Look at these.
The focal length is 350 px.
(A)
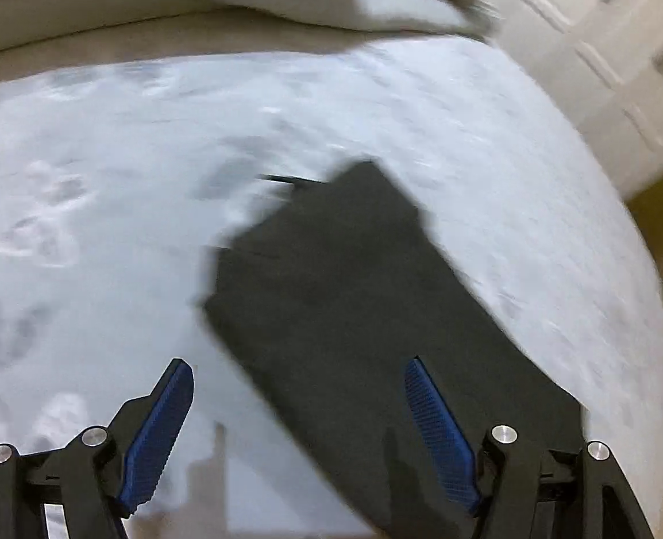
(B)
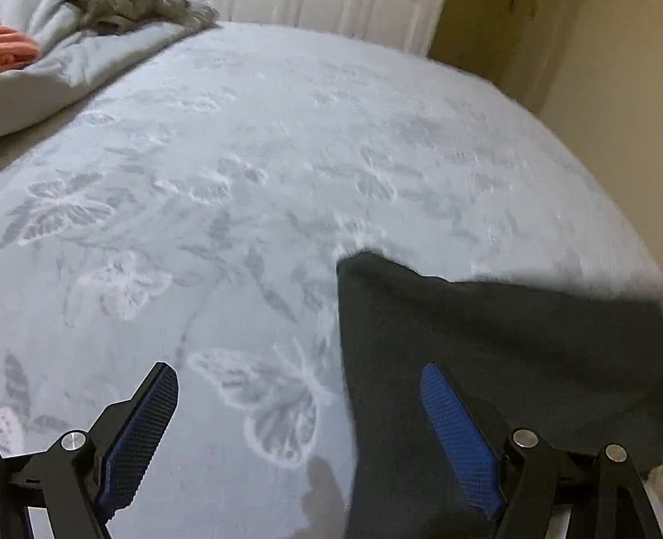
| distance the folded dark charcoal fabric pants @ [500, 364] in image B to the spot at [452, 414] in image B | 210mm |
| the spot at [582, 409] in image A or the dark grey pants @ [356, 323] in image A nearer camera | the dark grey pants @ [356, 323] in image A |
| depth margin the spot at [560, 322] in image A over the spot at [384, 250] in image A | 103mm |
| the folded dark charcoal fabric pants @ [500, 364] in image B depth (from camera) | 266mm |
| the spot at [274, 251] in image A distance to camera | 196mm |
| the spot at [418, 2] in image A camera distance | 571mm |
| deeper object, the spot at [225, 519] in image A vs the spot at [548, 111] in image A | the spot at [548, 111] in image A |
